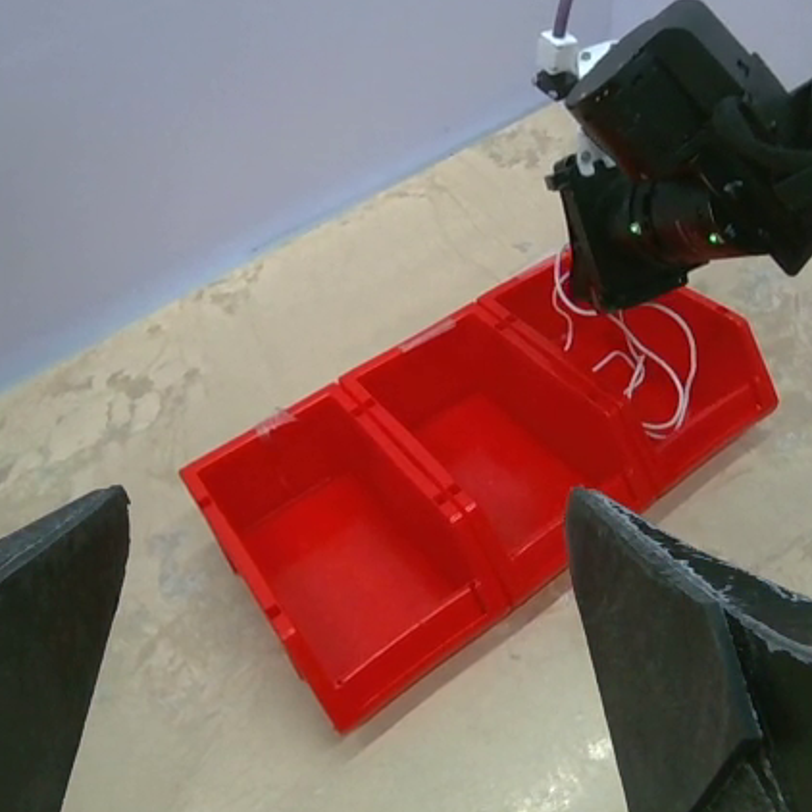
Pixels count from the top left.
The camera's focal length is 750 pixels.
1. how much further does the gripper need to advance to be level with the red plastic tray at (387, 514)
19.4 cm or so.
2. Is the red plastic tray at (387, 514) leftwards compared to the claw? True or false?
False
